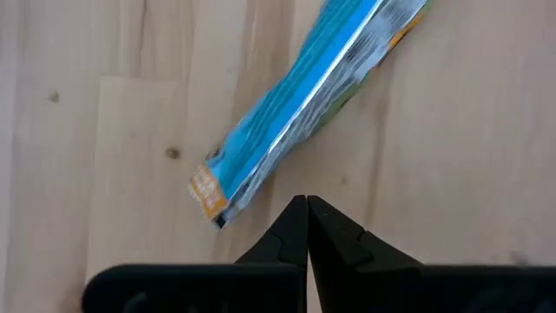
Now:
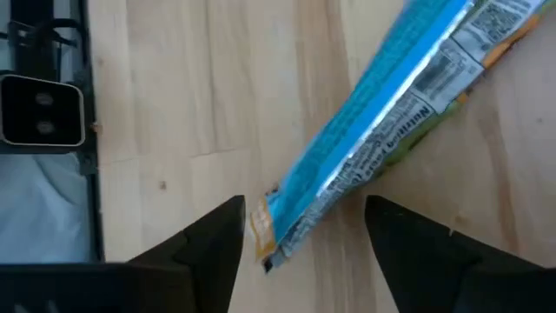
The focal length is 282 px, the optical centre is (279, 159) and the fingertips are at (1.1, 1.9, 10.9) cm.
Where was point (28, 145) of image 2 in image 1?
out of view
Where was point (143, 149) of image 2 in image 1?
[29, 47]
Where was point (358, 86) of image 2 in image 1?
[303, 51]
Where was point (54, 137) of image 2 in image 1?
out of view
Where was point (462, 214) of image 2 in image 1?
[348, 175]
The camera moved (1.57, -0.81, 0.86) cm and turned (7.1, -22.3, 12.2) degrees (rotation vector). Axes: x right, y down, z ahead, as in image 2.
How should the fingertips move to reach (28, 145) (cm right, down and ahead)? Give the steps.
Same point in image 1: out of view, so can't triangulate
Depth by eye: about 16.5 cm
Right of the camera: about -15.0 cm
Down from the camera: about -0.8 cm
From the fingertips = (right, down, depth) - fingertips = (-15.0, -0.8, 16.5) - (1.1, 1.9, 10.9) = (-16.1, -2.7, 5.6) cm
Is that point where the fingertips would close? no
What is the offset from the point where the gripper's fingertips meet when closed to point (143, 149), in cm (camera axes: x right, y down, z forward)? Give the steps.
Same point in image 1: (29, 47)
Lens distortion: small
With the camera's turn undone = (29, 47) rotated by (-7.1, 22.3, -12.2) degrees = (174, 137)
Shift in x = 174 - 143 = 31 px
Pixels from centre = 174 - 279 = -105 px
Depth = (focal length * move right - pixels from centre * move ahead) / shift = (282 * 1.57 - (-105) * 0.86) / 31 = (442.74 - (-90.3)) / 31 = 533.04 / 31 = 17.2 cm
Right of the camera = (x - centre x) * depth / focal length = (143 - 279) * 17.2 / 282 = -8.3 cm
Down from the camera = (y - centre y) * depth / focal length = (149 - 159) * 17.2 / 282 = -0.6 cm
From the fingertips = (right, down, depth) - fingertips = (-8.3, -0.6, 17.2) - (1.1, 1.9, 10.9) = (-9.4, -2.5, 6.3) cm
Is that point where the fingertips would close? no
